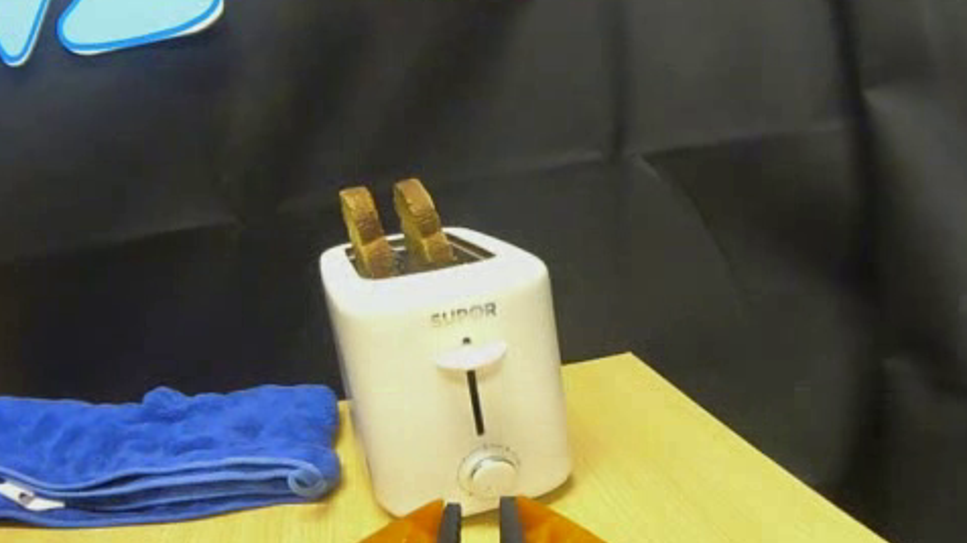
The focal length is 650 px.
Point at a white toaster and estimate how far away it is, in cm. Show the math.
Location: (445, 332)
Opposite edges: (347, 389), (557, 352)
Size in the image = sqrt((557 - 347)^2 + (389 - 352)^2) = 213 px
Physical size: about 11.7 cm
Distance = focal length * physical size / size in the image = 650 * 11.7 / 213 = 35.7 cm
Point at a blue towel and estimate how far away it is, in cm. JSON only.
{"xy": [167, 460], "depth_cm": 38.1}
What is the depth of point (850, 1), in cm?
45.0
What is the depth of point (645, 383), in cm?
52.3
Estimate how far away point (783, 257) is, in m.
0.532
